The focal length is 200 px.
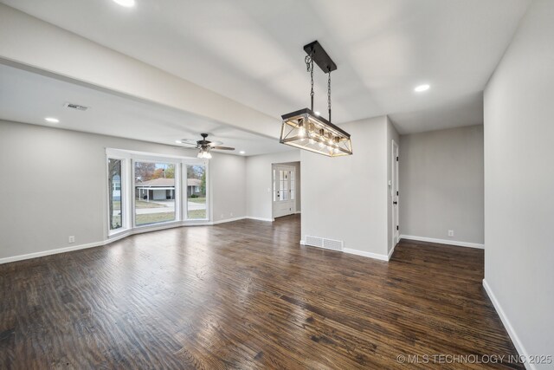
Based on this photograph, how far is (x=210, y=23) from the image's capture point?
1.62 metres

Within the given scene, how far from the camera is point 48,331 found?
204 centimetres

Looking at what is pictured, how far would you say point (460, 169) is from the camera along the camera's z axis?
455cm

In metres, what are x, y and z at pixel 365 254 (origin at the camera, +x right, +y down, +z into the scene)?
(1.72, 1.35, 3.94)

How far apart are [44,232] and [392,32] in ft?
22.1

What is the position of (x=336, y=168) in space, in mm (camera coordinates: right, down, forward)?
(1247, -346, 4266)

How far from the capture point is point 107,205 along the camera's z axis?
201 inches

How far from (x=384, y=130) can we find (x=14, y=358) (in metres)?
5.29

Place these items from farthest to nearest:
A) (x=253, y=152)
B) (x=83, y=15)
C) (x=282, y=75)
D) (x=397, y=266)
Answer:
(x=253, y=152)
(x=397, y=266)
(x=282, y=75)
(x=83, y=15)

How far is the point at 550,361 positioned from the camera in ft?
4.10

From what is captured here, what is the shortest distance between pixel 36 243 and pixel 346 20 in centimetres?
654

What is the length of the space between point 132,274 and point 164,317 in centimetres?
157

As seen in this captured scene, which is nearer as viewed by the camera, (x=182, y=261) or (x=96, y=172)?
(x=182, y=261)

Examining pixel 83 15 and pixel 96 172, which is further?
pixel 96 172

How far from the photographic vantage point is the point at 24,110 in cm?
334

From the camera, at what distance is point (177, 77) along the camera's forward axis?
242cm

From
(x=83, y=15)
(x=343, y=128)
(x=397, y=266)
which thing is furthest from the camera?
(x=343, y=128)

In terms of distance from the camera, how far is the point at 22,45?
151 cm

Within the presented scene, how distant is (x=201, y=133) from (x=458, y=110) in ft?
16.7

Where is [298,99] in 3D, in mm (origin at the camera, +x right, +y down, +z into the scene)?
(314, -1267, 2998)

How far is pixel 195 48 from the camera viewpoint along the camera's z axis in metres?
1.91

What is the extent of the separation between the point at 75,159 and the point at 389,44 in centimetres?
627

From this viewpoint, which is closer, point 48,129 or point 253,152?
point 48,129
